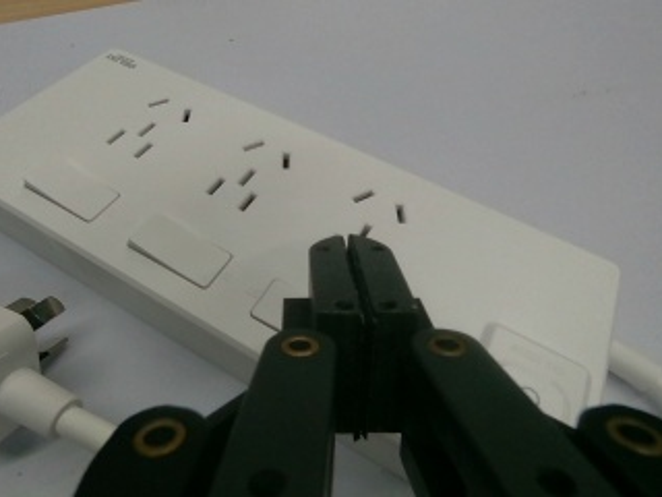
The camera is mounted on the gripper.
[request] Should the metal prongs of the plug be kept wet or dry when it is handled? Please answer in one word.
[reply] Dry
[request] Can you tell how far the white power strip near (203, 177) is from the camera, in m?
[reply] About 0.149m
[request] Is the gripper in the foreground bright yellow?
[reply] No, the gripper is black.
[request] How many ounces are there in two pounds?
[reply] 32 ounces
[request] what is distance between point (218, 193) and the white power strip near (203, 177)
Use m.
[reply] About 0.009m
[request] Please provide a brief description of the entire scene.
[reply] A white power strip with several sockets and switches lies diagonally on a pale surface. A white plug with metal prongs and a thick cord is partly visible at the left edge. The black jaws of a gripper extend into the foreground from the bottom of the photo.
[request] what's the real distance point (100, 85) to point (50, 232)
Use m.
[reply] About 0.073m
[request] At what distance from the camera does point (404, 23) appear, in m?
[reply] About 0.272m
